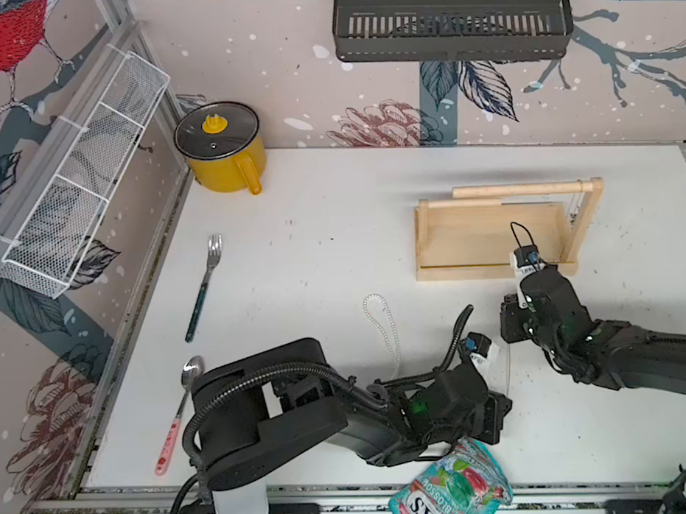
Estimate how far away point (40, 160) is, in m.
0.74
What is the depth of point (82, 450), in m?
0.87
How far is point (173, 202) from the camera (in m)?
1.20
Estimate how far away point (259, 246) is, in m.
1.06
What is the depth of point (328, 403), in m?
0.48
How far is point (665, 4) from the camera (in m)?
1.01
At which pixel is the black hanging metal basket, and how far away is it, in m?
(405, 22), 1.077 m
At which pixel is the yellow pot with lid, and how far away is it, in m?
(223, 145), 1.077 m
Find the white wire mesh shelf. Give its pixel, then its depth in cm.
(49, 247), 80.1 cm
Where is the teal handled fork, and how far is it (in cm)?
(215, 241), 105.5 cm
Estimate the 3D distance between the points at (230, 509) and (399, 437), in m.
0.20
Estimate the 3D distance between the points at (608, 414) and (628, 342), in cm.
28.9
